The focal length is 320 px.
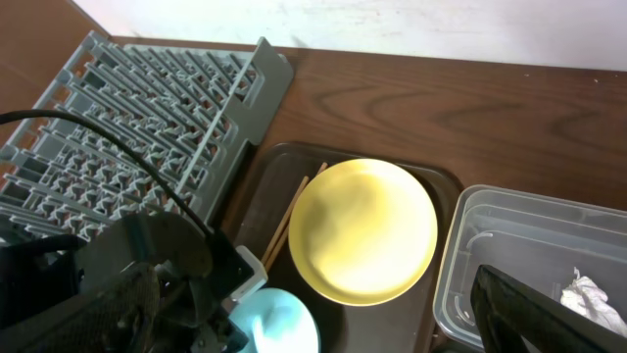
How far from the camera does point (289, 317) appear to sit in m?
0.385

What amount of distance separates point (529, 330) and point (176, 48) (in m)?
0.657

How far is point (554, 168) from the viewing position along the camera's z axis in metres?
0.367

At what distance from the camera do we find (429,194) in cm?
40.1

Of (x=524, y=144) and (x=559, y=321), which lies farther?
(x=524, y=144)

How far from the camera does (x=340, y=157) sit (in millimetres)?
463

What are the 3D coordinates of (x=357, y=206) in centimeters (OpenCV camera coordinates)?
(6.1, 4.1, 42.3)

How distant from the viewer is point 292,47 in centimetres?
60.8

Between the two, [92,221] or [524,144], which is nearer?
[524,144]

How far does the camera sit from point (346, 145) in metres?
0.473

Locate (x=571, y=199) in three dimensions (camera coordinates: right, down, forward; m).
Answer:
(0.288, 0.027, 0.347)

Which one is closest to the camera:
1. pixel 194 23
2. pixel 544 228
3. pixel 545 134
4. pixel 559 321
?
pixel 559 321

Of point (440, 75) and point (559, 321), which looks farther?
point (440, 75)

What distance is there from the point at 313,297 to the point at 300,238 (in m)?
0.076

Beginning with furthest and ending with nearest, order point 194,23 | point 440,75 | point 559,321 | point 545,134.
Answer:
1. point 194,23
2. point 440,75
3. point 545,134
4. point 559,321

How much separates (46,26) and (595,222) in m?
1.087

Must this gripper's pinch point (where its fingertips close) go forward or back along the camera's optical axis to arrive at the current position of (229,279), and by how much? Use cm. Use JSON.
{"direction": "forward", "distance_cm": 20.4}

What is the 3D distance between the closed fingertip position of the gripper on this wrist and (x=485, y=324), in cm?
5.1

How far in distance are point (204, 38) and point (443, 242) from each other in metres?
0.639

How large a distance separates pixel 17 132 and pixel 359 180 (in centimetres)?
68.4

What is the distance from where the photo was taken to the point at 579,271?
31.4 centimetres

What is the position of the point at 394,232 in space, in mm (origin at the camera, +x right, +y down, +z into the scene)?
(103, 71, 393)

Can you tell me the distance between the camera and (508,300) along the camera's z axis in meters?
0.080

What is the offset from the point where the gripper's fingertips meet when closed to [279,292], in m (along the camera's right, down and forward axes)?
(-0.038, 0.110, 0.298)

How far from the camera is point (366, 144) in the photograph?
46.3 cm

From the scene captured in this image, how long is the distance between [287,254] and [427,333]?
0.192m

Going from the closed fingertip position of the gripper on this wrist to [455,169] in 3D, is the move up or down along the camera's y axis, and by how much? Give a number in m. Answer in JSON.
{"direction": "up", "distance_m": 0.042}
